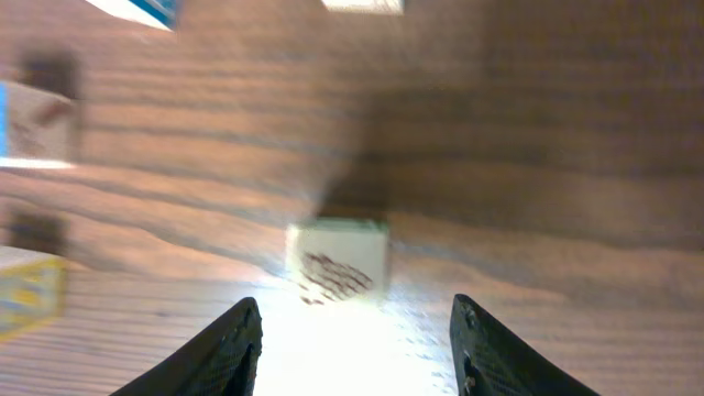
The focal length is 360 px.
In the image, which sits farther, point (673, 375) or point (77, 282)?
point (77, 282)

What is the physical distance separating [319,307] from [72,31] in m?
0.16

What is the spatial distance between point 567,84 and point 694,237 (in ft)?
0.23

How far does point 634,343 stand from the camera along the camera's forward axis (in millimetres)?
130

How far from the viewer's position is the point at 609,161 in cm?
12.9

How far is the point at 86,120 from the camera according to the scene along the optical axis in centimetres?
15.6

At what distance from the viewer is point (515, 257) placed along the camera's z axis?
0.441ft

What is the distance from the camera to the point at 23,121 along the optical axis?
0.443ft

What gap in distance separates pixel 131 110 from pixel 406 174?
120 millimetres

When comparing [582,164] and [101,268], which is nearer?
[582,164]

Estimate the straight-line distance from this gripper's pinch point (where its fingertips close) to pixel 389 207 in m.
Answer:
0.06

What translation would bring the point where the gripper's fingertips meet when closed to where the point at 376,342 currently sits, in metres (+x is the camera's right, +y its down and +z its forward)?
(0.011, 0.024, 0.047)

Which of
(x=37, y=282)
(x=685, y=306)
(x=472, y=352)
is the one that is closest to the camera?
(x=472, y=352)

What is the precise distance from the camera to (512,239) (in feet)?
0.44

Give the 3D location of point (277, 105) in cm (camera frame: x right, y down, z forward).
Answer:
(-2.9, -3.7, 14.4)

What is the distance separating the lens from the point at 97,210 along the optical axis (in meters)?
0.16

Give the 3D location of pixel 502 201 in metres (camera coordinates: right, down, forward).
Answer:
(0.058, 0.002, 0.134)

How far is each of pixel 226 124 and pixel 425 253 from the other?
0.10 metres

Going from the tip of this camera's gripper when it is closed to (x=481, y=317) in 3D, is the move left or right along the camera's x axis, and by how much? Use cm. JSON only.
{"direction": "right", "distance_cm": 3.0}

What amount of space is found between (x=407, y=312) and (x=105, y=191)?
140 mm

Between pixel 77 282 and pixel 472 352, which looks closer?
pixel 472 352

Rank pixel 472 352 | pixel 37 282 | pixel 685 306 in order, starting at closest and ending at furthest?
pixel 472 352, pixel 685 306, pixel 37 282

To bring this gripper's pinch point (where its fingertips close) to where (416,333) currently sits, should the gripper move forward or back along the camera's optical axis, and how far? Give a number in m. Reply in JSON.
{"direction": "forward", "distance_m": 0.045}

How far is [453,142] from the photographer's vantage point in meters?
0.14

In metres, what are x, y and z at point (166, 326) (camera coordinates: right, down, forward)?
(-0.079, 0.056, 0.154)

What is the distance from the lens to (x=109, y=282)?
0.16 meters

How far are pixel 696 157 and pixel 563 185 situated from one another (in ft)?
0.15
